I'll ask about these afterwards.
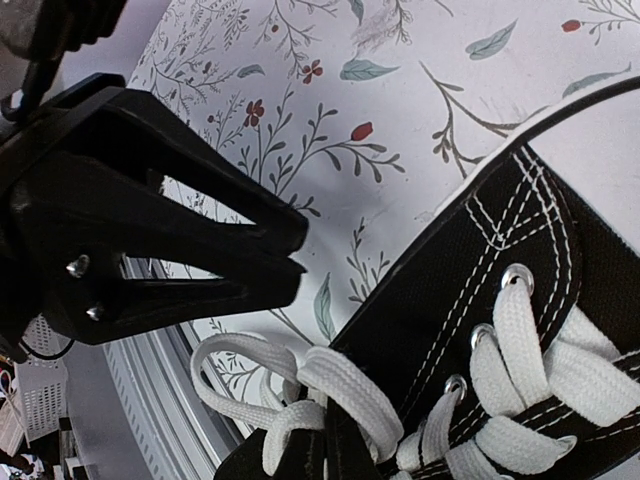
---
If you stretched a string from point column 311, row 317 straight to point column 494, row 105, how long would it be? My estimate is 0.114 meters.
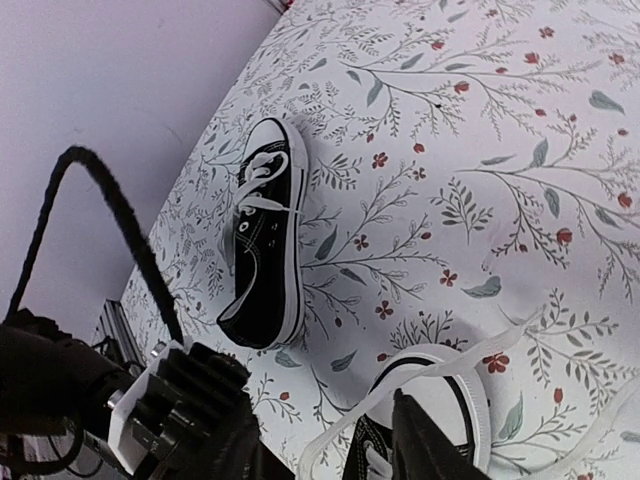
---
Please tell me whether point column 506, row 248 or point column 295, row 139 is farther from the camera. I think point column 295, row 139.
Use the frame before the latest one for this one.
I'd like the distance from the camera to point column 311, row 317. Point column 311, row 317 sits about 0.147 meters away.
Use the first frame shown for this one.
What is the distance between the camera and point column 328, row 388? Depth: 0.074 meters.
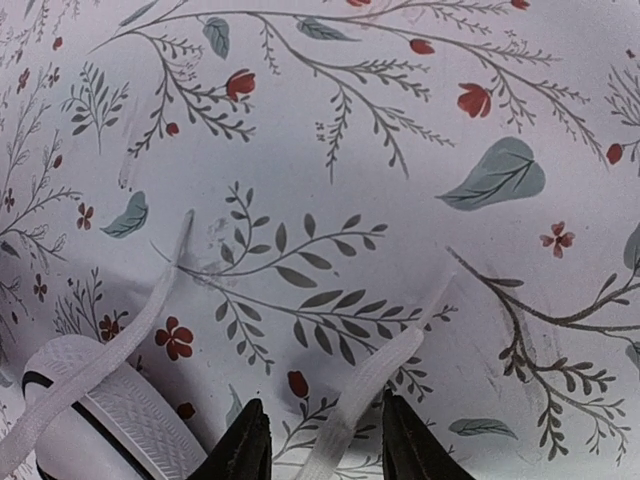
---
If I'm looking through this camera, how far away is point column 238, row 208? Approximately 0.107 meters.
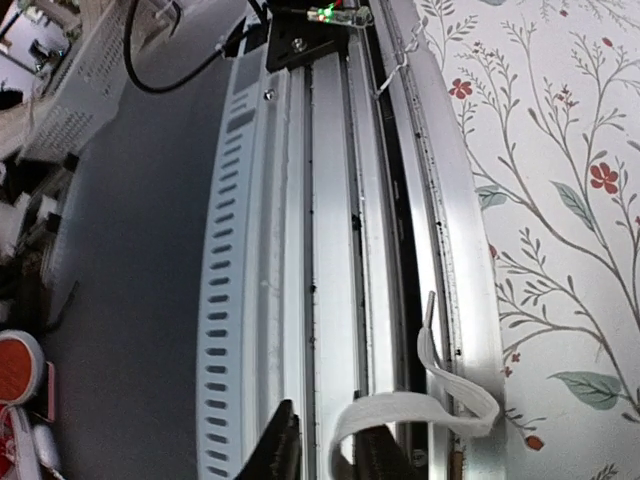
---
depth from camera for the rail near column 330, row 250 0.178 meters from the camera.
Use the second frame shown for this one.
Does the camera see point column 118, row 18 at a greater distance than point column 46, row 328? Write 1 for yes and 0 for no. 1
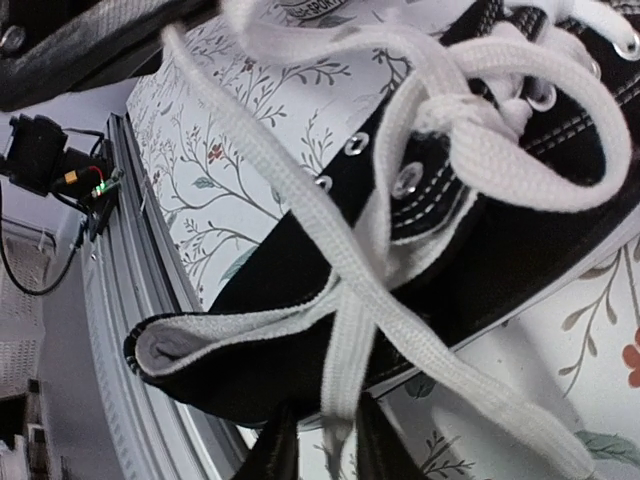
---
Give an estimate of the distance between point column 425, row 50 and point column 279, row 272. 0.067 meters
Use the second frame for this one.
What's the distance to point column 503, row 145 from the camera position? I'd say 0.233 meters.
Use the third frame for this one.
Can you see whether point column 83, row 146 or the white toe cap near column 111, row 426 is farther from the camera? I think point column 83, row 146.
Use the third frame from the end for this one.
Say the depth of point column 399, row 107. About 0.096 meters.
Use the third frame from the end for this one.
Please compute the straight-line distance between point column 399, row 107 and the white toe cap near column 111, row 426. It comes to 0.134 meters.
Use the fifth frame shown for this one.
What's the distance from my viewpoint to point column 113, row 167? The camera is 0.380 meters from point column 113, row 167.
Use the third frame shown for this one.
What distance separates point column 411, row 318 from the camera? 0.095 meters or so.
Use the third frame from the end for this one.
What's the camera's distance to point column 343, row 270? Maybe 0.100 meters.
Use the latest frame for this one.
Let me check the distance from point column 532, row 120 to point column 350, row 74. Looks like 0.109 meters.
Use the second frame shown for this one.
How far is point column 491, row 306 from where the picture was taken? About 0.204 meters from the camera.
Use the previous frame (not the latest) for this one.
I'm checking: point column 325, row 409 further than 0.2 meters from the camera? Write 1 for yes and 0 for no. 0
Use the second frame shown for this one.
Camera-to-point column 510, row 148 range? Point column 510, row 148 sits about 0.228 meters away.
